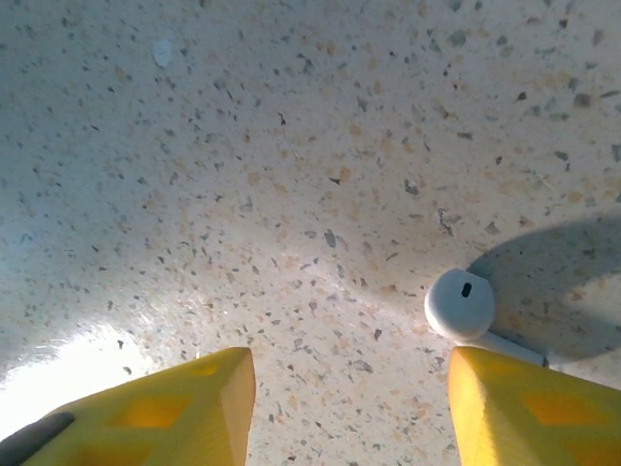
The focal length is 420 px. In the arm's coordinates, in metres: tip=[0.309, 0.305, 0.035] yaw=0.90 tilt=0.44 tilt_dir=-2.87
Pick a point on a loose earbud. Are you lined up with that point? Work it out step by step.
Loose earbud: at (461, 306)
Going straight down, the gripper lands at: (381, 322)
Offset right in the image ≈ 0.022 m
Offset up in the image ≈ 0.011 m
Image right, in the arm's axes = (cos(yaw), sin(yaw)) = (cos(0.90), sin(0.90)) = (0.622, 0.783)
Image up, in the arm's axes = (-sin(yaw), cos(yaw)) = (-0.783, 0.622)
Move = offset right × image right + offset up × image up = 0.022 × (0.622, 0.783) + 0.011 × (-0.783, 0.622) = (0.005, 0.024) m
Goal = tip + move = (0.309, 0.305) + (0.005, 0.024) = (0.314, 0.329) m
Length of the move = √(0.005² + 0.024²) = 0.025 m
Lined up (within 0.02 m)? 0.025 ≥ 0.02, so no
